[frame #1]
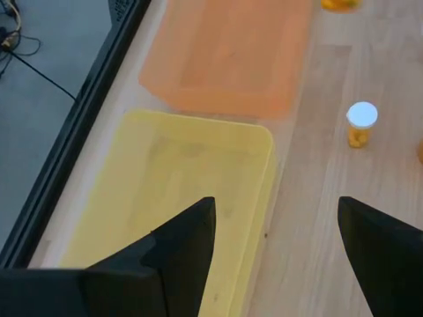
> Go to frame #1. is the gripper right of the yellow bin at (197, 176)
Yes.
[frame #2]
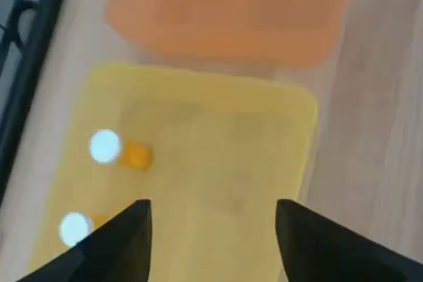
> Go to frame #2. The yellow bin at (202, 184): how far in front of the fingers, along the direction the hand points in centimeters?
18cm ahead.
